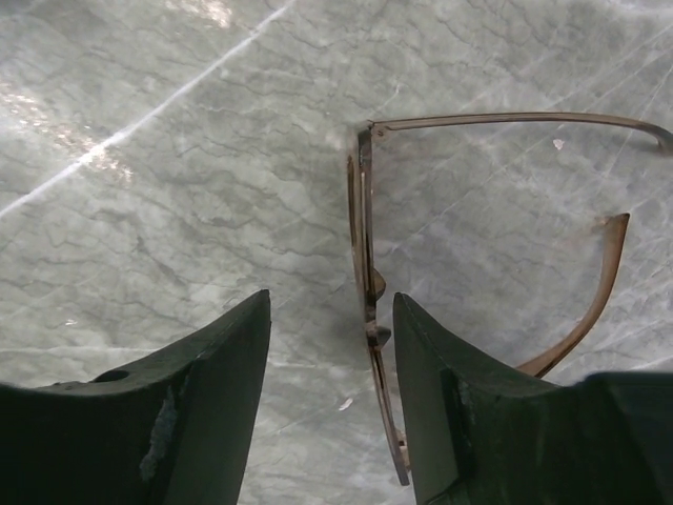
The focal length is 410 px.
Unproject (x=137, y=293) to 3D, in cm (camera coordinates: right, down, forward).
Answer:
(-8.7, 1.8, 17.2)

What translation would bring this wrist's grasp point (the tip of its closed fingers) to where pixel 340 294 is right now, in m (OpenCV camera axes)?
(0.004, 0.001, 0.034)

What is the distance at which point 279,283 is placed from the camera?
178 mm

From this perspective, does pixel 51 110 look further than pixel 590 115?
No

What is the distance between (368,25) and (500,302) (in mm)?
133

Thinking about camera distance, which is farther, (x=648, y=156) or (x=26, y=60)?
(x=648, y=156)

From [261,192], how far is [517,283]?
4.88 inches

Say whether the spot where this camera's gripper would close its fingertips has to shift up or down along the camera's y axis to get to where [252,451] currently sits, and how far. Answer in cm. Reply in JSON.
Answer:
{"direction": "down", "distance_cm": 8.4}

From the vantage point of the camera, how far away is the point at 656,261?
198mm

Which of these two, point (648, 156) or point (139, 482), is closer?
point (139, 482)

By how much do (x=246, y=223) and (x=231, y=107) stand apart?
4.5 centimetres

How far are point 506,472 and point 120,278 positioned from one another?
0.16m

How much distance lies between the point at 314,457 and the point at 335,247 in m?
0.12

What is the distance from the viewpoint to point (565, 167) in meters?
0.18

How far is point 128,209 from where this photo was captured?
16.0 cm

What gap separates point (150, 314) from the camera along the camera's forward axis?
17.6 centimetres

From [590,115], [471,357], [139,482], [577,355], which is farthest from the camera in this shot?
[577,355]

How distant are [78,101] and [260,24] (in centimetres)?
7.0

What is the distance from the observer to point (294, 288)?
18.0 centimetres

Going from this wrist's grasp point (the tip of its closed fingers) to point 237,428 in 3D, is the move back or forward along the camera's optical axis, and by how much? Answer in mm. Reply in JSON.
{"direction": "back", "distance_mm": 47}

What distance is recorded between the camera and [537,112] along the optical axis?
0.545 ft

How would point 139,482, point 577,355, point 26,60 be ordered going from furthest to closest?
point 577,355, point 26,60, point 139,482

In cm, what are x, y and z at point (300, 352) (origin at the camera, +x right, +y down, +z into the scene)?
(-2.0, 4.8, 19.2)

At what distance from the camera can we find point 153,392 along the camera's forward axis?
61 millimetres

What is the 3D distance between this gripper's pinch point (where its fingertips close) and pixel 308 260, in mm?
32

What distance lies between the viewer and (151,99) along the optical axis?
0.15 metres

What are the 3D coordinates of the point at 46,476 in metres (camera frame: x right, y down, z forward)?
(-0.032, 0.024, 0.044)
